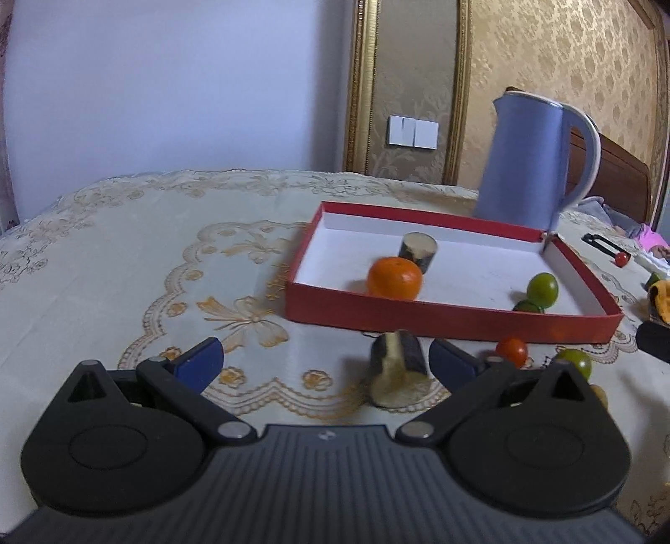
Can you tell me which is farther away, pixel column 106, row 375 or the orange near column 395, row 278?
My answer is the orange near column 395, row 278.
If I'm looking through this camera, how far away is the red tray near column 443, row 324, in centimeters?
I'd say 21.2 cm.
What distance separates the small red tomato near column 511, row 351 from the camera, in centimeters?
Around 18.1 cm.
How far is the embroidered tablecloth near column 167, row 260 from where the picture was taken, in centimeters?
I'd say 29.5 cm.
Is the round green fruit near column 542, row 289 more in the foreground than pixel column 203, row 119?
yes
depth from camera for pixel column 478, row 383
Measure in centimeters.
7.8 cm.
